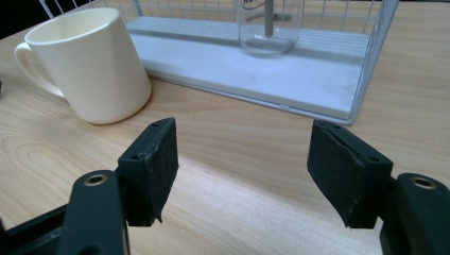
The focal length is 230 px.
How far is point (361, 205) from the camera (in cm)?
6.9
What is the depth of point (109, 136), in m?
0.229
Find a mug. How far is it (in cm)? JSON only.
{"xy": [89, 64], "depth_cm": 19.4}
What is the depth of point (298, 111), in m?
0.213
